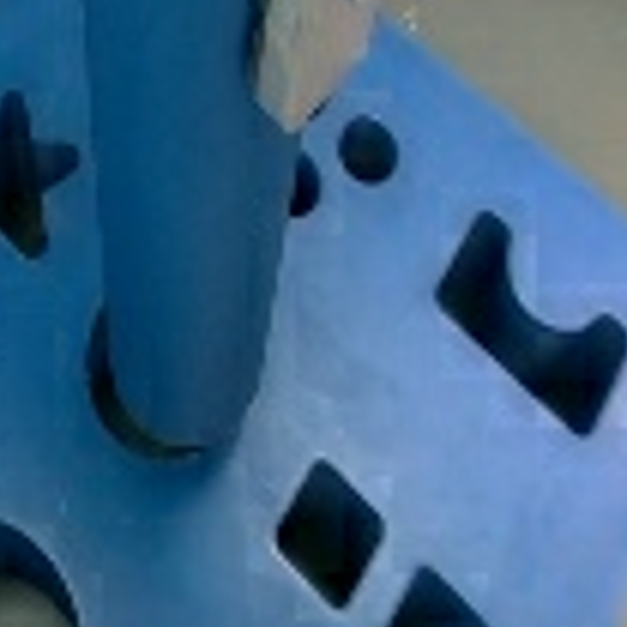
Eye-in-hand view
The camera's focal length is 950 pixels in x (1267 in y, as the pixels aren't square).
How far into the scene is the spot at (437,479), counting from the camera?
Answer:
27.1 cm
is the spot at (370,605) further away than 10 cm from cam
(Y/N)
Answer:
Y
delta depth the spot at (563,286) vs the spot at (21,388)?
Answer:
4.0 cm
I want to know how far the spot at (370,605) is from the spot at (226,244).
Answer:
10.9 cm
is the spot at (123,117) closer than 10 cm to the camera
(Y/N)
Answer:
N
What is the direct line distance between the spot at (123,117) and the spot at (563,286)?
Answer:
17.8 cm
depth from camera for the spot at (419,455)
Answer:
27.2 cm
What's the as-the-crow-flies distance from the spot at (419,455) to the spot at (437,479)?
Answer:
0.6 cm
